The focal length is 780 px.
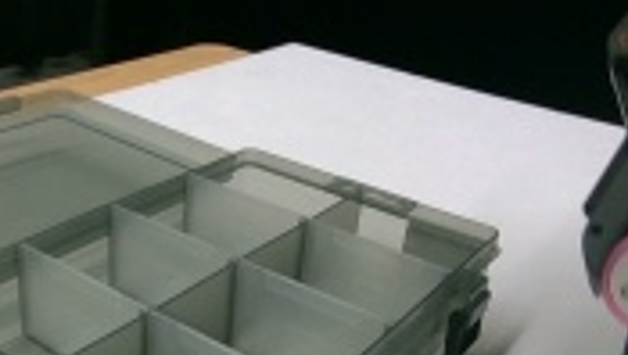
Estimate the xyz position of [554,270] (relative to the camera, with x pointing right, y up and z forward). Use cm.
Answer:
(11.8, -4.8, 40.4)

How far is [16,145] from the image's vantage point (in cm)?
43.5

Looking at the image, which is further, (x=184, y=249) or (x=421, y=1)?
(x=421, y=1)

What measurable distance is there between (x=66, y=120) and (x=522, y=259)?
264 mm

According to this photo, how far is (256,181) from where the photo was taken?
0.370 m

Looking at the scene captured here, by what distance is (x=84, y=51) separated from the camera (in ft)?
8.481

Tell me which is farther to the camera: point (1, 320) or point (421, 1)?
point (421, 1)

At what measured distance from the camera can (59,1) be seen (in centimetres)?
245.0

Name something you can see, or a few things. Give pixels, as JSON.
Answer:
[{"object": "box", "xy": [199, 331]}]

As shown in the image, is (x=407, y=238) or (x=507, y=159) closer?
(x=407, y=238)

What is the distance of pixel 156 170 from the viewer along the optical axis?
41.6cm

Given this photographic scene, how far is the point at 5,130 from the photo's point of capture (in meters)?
0.427

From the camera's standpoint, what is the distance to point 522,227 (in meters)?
0.447

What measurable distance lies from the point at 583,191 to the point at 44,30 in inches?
88.18

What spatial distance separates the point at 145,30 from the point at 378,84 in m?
1.114

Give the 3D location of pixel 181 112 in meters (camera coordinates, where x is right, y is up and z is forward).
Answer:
(-0.094, 0.045, 0.547)

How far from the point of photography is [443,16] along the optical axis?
45.95 inches

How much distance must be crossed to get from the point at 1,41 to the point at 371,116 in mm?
2029
